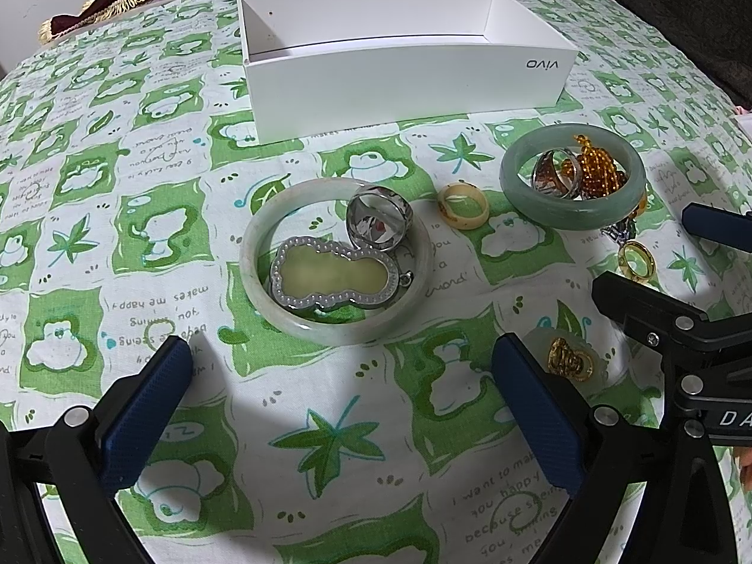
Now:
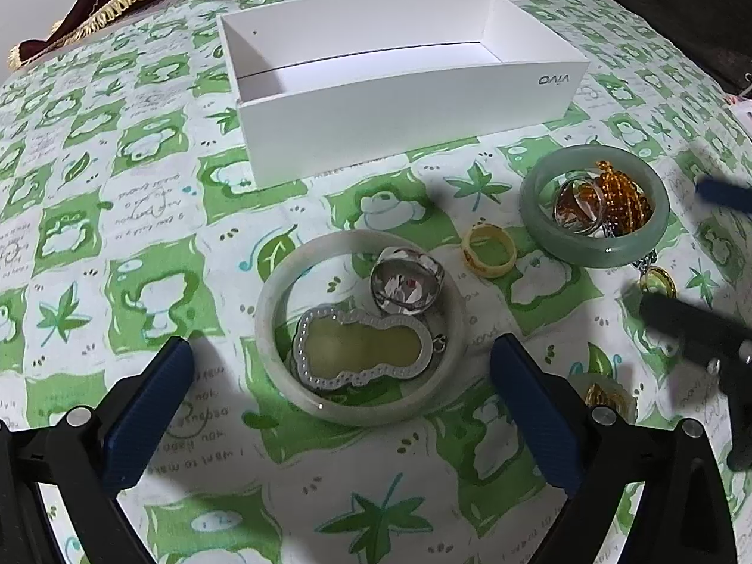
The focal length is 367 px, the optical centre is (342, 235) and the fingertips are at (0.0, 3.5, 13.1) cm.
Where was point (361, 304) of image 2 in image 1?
[337, 240]
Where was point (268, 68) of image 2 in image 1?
[281, 47]
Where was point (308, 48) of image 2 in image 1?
[320, 31]
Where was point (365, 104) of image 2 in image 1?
[359, 72]
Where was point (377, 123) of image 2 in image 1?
[370, 91]
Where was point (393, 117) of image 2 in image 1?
[385, 86]
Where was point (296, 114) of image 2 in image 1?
[296, 76]
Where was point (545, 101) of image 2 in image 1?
[535, 86]
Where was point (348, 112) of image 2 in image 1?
[343, 78]
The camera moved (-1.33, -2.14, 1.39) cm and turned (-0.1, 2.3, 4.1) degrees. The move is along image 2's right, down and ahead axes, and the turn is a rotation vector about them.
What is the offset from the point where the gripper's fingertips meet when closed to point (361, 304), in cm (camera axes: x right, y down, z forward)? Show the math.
Same point in image 1: (337, 240)
Lens distortion: small
Without the rotation = (337, 240) rotated by (0.1, -2.3, -4.1) degrees = (323, 240)
Parallax in y = 240 - 304 = -64 px
Pixels from centre = 240 - 235 = 5 px
Depth = (focal length * move down - pixels from centre * move ahead) / parallax = (367 * (-2.14) - 5 * 1.39) / (-64) = (-785.38 - 6.95) / (-64) = -792.33 / (-64) = 12.4 cm
Right of the camera = (x - centre x) * depth / focal length = (361 - 342) * 12.4 / 367 = 0.6 cm
Down from the camera = (y - centre y) * depth / focal length = (304 - 235) * 12.4 / 367 = 2.3 cm
From the fingertips = (right, down, depth) - fingertips = (0.6, 2.3, 12.4) - (0.0, 3.5, 13.1) = (0.6, -1.2, -0.7) cm
Is that point where the fingertips would close? maybe
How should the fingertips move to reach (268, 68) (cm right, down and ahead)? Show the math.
Same point in image 1: (281, 47)
Lens distortion: too large to triangulate
Estimated depth ≈ 20.3 cm
Right of the camera ≈ -4.5 cm
Down from the camera ≈ -10.1 cm
From the fingertips = (right, down, depth) - fingertips = (-4.5, -10.1, 20.3) - (0.0, 3.5, 13.1) = (-4.5, -13.6, 7.2) cm
Is that point where the fingertips would close? no
